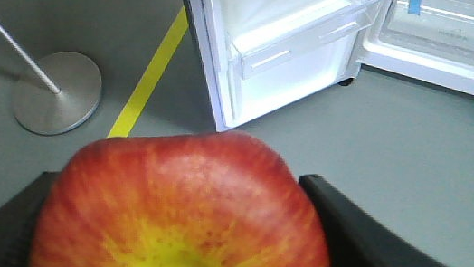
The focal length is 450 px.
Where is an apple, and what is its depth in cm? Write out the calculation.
Location: (179, 230)
Edge pixels: (36, 228), (321, 228)
Size in pixels = 321 − 36 = 285 px
Actual size ≈ 5.9 cm
Distance = focal length × actual size ÷ size in pixels = 450 × 5.9 ÷ 285 = 9.3 cm
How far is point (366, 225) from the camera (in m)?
0.09
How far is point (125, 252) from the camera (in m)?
0.09
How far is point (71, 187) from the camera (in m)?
0.09
